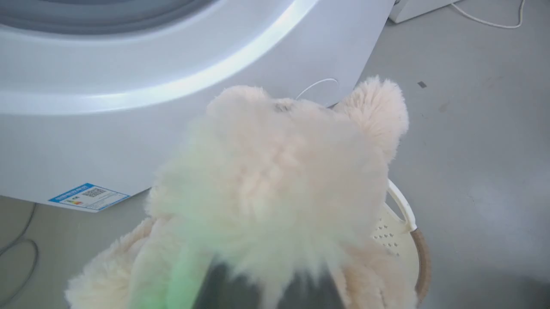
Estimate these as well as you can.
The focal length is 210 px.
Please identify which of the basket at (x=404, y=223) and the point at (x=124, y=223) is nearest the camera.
the basket at (x=404, y=223)

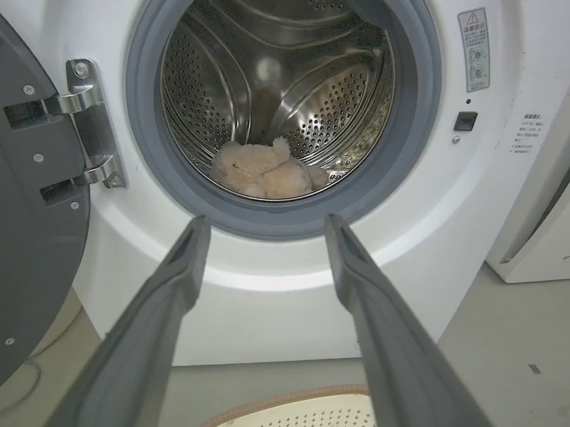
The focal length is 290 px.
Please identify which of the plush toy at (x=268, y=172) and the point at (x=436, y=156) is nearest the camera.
the point at (x=436, y=156)

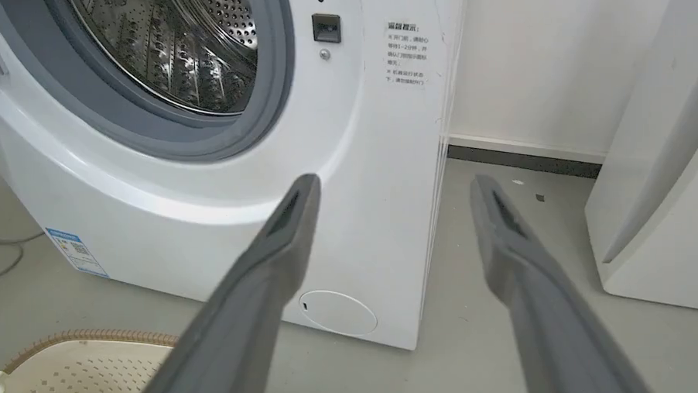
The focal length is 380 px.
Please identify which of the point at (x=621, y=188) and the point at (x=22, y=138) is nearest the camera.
the point at (x=22, y=138)

